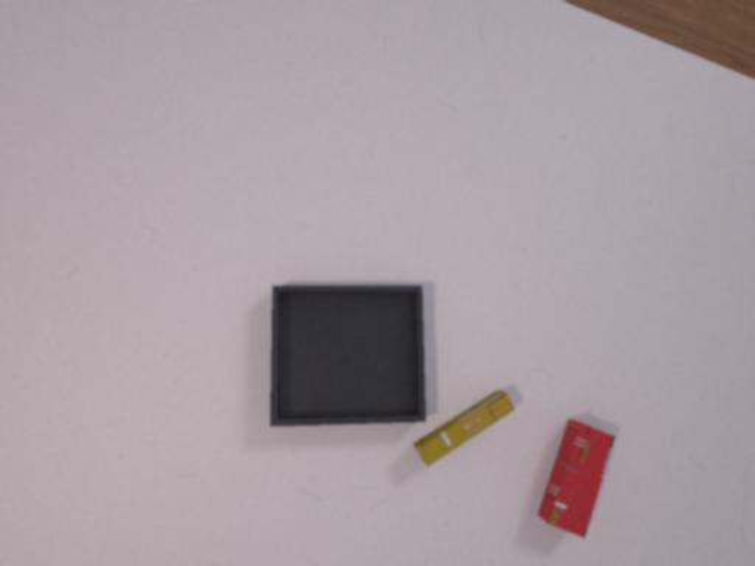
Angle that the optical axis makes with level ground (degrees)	80°
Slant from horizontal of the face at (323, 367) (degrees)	0°
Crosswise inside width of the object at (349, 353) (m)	0.073 m
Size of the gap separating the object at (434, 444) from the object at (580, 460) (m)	0.041 m
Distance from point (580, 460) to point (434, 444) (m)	0.090 m
